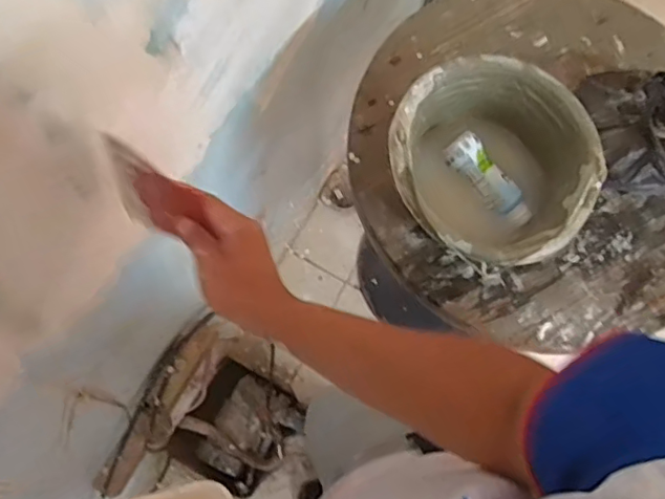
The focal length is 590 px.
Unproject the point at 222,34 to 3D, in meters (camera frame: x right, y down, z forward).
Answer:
(-0.122, -0.240, 0.660)

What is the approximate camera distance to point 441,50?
94.1 cm

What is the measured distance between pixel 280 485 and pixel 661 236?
1001mm

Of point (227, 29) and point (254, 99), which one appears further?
point (254, 99)

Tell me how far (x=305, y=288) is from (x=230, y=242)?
3.310 ft

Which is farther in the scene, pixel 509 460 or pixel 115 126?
pixel 115 126

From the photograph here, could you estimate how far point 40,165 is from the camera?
18.95 inches

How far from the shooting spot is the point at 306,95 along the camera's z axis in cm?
122.6

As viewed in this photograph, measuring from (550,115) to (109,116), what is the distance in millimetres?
517

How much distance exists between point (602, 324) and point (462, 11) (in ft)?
1.72

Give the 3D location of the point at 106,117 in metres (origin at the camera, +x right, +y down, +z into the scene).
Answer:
(-0.199, -0.116, 0.521)

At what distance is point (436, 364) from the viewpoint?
1.541ft

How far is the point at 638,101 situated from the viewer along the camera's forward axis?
77.5 centimetres

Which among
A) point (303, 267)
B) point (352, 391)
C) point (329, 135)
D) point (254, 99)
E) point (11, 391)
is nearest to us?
point (352, 391)

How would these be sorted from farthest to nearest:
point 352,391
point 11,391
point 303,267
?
point 303,267 > point 11,391 > point 352,391

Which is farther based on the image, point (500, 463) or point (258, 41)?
point (258, 41)

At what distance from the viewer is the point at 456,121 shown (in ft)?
2.64

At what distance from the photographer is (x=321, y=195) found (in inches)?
61.86

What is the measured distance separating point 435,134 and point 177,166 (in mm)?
350

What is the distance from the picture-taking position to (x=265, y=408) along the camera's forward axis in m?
1.39

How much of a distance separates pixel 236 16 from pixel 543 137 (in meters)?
0.41

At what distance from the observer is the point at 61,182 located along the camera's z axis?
1.709ft

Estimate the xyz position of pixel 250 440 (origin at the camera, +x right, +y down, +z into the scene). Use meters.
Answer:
(-0.200, 0.464, 1.435)
